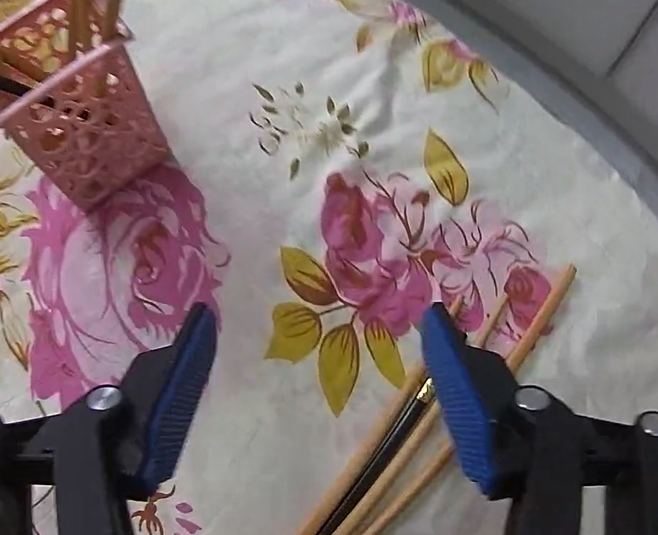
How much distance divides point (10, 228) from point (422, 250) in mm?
255

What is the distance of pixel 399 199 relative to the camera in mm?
247

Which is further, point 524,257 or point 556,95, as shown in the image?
point 556,95

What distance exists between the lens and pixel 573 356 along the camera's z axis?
0.219m

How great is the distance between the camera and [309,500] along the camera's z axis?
0.644 ft

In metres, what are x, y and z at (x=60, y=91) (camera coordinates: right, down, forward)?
(-0.117, -0.072, 0.156)

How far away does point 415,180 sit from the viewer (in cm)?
25.1

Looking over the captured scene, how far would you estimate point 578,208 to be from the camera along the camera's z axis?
0.246 metres

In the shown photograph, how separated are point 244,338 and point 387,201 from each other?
0.354 ft

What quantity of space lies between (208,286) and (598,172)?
25.6cm

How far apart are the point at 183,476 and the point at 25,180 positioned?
0.210 metres

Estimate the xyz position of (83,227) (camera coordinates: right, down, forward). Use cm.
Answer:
(-14.6, -2.0, 23.5)

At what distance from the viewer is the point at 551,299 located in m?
0.226

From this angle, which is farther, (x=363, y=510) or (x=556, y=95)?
(x=556, y=95)

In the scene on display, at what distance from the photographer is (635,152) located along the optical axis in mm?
643

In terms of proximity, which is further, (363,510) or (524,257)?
(524,257)

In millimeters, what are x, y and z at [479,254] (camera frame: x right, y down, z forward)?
(83, -6, 237)

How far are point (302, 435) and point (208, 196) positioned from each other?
139mm

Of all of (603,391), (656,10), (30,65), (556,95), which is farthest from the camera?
(556,95)

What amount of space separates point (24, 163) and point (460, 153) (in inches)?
11.40

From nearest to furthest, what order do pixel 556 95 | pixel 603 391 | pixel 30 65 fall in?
pixel 30 65
pixel 603 391
pixel 556 95

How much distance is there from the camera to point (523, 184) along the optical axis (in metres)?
0.250

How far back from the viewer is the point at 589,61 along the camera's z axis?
22.44 inches
